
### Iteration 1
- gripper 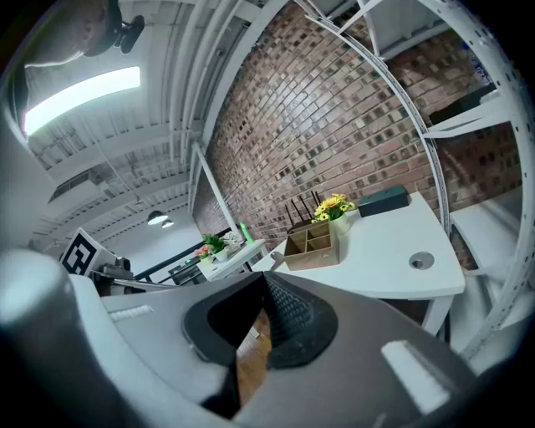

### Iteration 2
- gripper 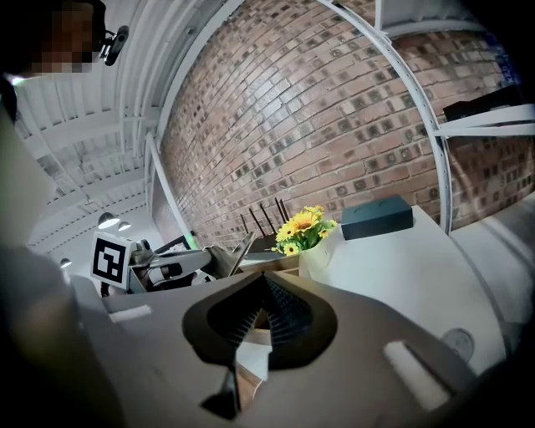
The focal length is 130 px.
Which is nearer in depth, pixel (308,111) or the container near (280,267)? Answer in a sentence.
Of pixel (308,111) and the container near (280,267), the camera is closer to the container near (280,267).
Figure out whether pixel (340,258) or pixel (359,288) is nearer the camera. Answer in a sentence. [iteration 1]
Checking pixel (359,288) against pixel (340,258), the one with less depth is pixel (359,288).
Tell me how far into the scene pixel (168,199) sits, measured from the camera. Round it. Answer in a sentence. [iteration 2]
Pixel (168,199) is at a depth of 129cm.
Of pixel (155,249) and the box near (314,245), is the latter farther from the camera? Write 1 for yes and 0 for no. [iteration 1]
0
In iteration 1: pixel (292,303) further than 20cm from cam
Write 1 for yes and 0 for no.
0
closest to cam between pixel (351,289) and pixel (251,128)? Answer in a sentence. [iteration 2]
Checking pixel (351,289) against pixel (251,128), the one with less depth is pixel (351,289).
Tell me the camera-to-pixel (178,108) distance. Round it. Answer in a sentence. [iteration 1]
Pixel (178,108) appears at a camera distance of 124cm.
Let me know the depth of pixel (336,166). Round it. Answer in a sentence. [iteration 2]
The camera is separated from pixel (336,166) by 46cm.
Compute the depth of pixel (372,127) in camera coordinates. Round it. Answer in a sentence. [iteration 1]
The distance between the lens and pixel (372,127) is 46cm.
